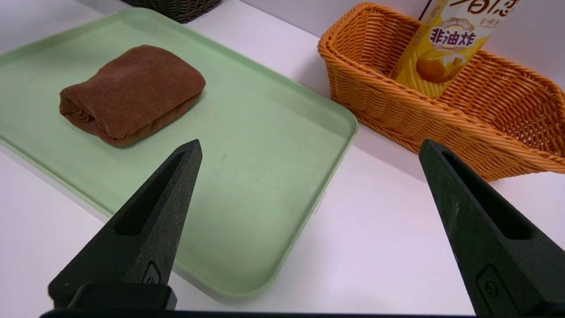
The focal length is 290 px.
Q1. After a top-bottom mirror of this image, would the brown towel at (x=144, y=88) sit in the left or right half?
(A) left
(B) right
A1. (A)

Q2. When adding a border on one side to centre the orange basket at (x=495, y=117), which side gets the border, left or right?
(A) right
(B) left
A2. (A)

